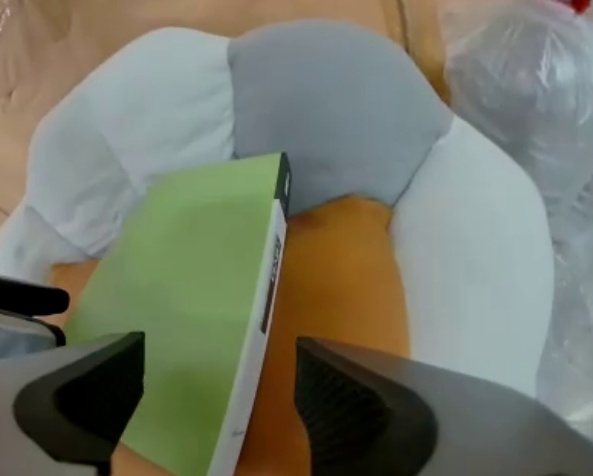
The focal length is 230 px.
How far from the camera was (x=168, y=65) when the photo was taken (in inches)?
8.48

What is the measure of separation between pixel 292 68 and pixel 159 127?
17.8cm

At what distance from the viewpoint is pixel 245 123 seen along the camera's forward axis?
0.255 metres

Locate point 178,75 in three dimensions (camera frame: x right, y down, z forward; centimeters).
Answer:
(-13.3, -20.4, 22.1)

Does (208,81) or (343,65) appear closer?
(343,65)

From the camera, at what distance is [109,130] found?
9.26 inches

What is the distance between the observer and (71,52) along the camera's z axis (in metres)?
0.198

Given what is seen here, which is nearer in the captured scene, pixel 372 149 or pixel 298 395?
pixel 298 395

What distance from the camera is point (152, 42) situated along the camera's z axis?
20.7 centimetres

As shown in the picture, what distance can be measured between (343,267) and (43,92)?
0.596m

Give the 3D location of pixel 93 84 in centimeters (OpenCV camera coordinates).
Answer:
(-27.8, -23.2, 21.0)

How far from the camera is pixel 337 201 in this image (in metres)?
0.253

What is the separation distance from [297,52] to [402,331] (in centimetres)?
27.1

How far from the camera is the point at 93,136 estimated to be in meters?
0.232

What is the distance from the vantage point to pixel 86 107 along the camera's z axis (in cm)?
21.6

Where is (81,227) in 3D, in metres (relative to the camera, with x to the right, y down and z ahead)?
(-0.340, -0.015, 0.266)

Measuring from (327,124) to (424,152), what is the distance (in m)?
0.098

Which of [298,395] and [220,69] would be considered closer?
[298,395]

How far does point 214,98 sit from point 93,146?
20.0 cm

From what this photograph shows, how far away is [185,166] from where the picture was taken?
26.4cm

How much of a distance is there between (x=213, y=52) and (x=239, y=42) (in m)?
0.035
